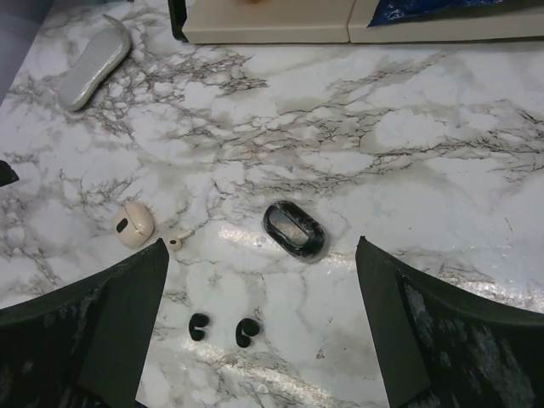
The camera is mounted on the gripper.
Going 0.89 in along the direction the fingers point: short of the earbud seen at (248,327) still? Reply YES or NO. YES
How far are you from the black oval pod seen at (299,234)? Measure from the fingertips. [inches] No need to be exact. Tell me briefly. The distance from the fingertips to the black oval pod seen at (299,234) is 6 in.
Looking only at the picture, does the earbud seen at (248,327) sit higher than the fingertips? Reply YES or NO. NO.
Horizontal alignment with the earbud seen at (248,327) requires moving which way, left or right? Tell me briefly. The earbud seen at (248,327) lies to the gripper's left.
